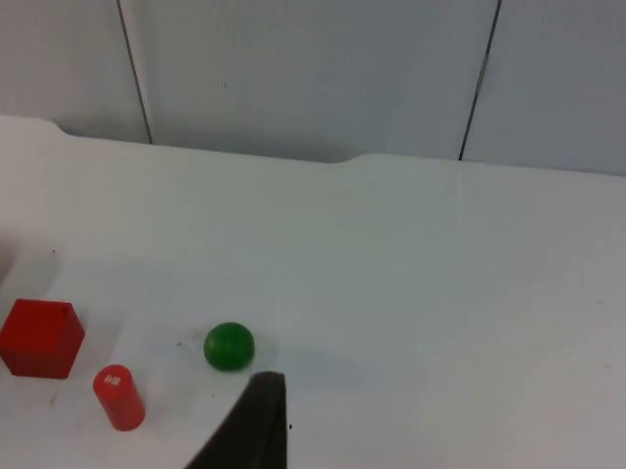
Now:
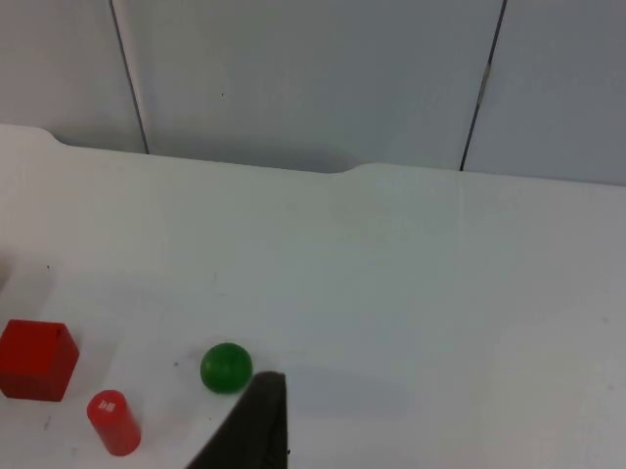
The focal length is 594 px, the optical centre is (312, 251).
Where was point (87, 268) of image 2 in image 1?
[92, 252]
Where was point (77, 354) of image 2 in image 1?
[83, 333]
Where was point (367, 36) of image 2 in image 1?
[367, 26]
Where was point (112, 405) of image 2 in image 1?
[118, 380]
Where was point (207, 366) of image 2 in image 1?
[211, 344]
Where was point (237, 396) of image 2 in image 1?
[239, 374]
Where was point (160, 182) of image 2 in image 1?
[164, 171]
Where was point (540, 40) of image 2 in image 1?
[536, 30]
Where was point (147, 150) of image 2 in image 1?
[150, 140]
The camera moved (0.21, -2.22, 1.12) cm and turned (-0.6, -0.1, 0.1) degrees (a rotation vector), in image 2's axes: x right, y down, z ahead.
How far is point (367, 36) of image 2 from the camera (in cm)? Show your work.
Same point in image 1: (367, 26)
Lens distortion: small
Without the rotation = (367, 26) rotated by (0.6, 0.1, -0.1) degrees = (368, 19)
Parallax in y = 19 − 36 = -17 px
Pixels from centre = 19 − 251 = -232 px
Depth = (focal length × move down − pixels from centre × move ahead) ÷ parallax = (594 × (-2.22) − (-232) × 1.12) ÷ (-17) = (-1318.68 − (-259.84)) ÷ (-17) = -1058.84 ÷ (-17) = 62.3 cm
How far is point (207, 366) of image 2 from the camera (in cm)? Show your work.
Same point in image 1: (211, 344)
Lens distortion: small
Without the rotation = (211, 344) rotated by (0.6, 0.1, -0.1) degrees = (212, 338)
Parallax in y = 338 − 366 = -28 px
Pixels from centre = 338 − 251 = 87 px
Depth = (focal length × move down − pixels from centre × move ahead) ÷ parallax = (594 × (-2.22) − 87 × 1.12) ÷ (-28) = (-1318.68 − 97.44) ÷ (-28) = -1416.12 ÷ (-28) = 50.6 cm
